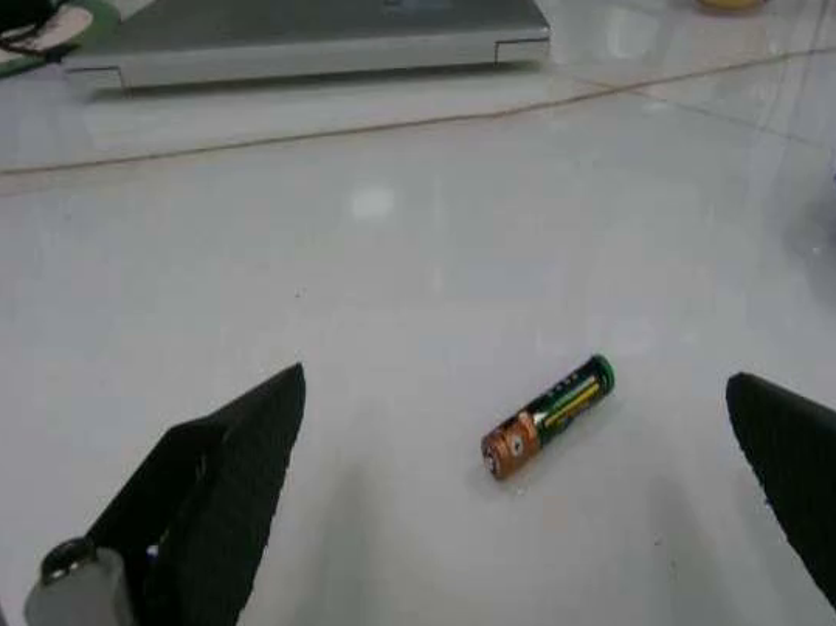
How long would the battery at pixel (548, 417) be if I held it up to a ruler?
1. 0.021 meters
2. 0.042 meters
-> 2
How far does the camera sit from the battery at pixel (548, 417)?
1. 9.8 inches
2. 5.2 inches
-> 2
